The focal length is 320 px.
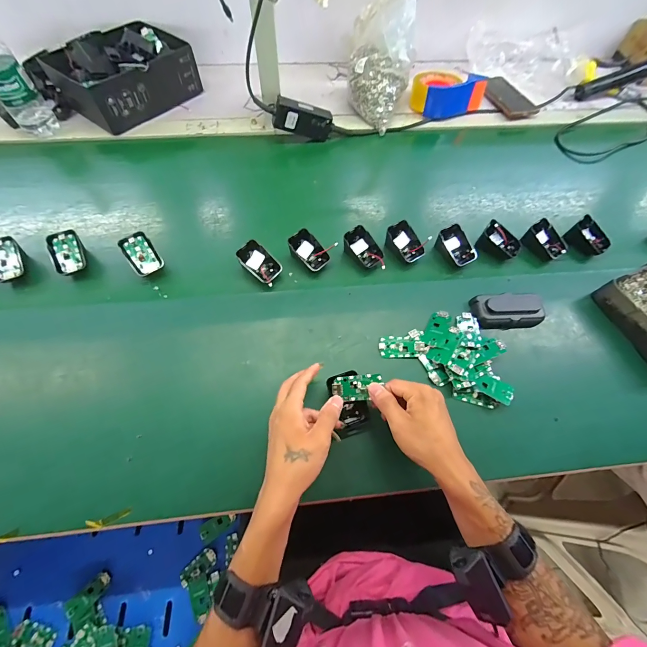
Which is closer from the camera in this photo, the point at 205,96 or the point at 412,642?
the point at 412,642

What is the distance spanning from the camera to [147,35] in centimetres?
71.9

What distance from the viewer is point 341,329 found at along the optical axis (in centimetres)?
48.5

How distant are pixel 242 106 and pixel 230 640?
0.89 m

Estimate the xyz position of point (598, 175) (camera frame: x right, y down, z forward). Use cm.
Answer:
(90.6, -48.9, 106.3)

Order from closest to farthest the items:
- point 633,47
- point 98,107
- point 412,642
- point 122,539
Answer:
1. point 412,642
2. point 122,539
3. point 98,107
4. point 633,47

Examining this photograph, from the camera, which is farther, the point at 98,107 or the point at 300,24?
the point at 300,24

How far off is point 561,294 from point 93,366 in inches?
28.88

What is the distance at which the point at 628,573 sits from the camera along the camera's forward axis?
0.99m

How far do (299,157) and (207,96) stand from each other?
268mm

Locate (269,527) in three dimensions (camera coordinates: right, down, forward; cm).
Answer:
(-5.2, 19.4, 30.7)

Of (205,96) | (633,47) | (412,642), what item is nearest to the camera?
(412,642)

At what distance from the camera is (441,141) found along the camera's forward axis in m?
0.80

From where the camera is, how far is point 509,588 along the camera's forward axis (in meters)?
0.32

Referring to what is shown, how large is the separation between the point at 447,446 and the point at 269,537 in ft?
0.65

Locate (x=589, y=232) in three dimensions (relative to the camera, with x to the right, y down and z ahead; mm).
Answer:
(464, -159, 563)

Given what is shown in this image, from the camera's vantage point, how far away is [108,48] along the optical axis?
684 millimetres

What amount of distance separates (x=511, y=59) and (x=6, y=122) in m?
1.16

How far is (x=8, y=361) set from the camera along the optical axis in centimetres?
44.4

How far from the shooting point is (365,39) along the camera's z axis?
2.300ft

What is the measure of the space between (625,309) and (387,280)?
356 mm

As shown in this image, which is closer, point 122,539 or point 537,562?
point 537,562

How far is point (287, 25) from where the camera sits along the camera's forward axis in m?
0.99
